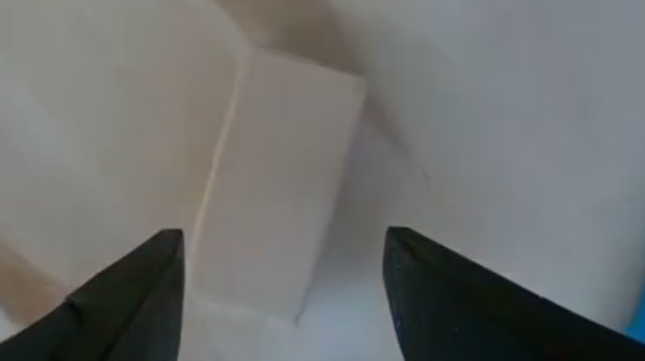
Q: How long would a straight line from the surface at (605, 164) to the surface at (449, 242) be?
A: About 0.044 metres.
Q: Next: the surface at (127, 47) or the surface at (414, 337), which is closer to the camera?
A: It's the surface at (414, 337).
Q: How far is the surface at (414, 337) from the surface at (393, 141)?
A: Just about 0.062 metres.
